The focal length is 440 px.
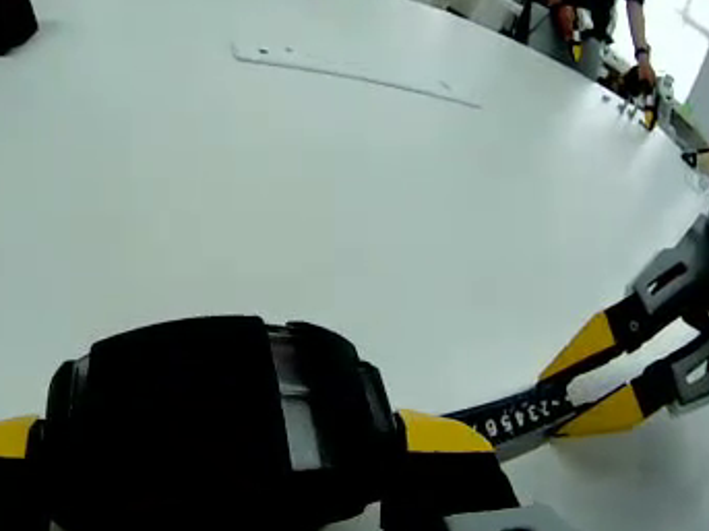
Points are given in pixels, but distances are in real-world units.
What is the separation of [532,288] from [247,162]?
221 mm

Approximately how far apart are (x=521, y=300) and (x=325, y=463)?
242 millimetres

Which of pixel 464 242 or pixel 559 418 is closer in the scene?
pixel 559 418

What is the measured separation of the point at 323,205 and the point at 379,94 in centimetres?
22.4

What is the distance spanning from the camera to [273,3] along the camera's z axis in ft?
1.914

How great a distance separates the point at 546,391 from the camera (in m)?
0.217

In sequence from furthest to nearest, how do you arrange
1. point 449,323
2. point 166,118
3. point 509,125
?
point 509,125 → point 166,118 → point 449,323

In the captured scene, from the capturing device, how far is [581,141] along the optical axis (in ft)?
2.161

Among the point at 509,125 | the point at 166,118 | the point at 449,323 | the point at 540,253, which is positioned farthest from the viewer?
the point at 509,125

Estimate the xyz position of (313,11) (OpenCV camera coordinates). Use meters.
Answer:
(-0.044, -0.397, 0.606)

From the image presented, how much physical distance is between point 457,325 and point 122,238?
18.9 centimetres

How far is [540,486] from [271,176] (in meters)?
0.247

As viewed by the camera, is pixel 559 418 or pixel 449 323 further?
pixel 449 323

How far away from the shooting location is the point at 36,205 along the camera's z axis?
0.185 metres

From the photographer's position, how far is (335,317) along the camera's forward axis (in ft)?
0.715

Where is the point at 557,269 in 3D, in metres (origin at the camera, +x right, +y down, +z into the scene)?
(0.169, 0.007, 0.333)

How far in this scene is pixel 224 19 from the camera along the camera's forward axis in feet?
1.517

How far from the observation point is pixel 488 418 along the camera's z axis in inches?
7.53

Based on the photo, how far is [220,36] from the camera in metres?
0.418

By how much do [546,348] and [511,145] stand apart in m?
0.295

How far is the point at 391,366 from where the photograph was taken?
21.1cm

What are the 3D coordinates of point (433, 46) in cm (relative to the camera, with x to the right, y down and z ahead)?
(16.0, -37.2, 69.8)
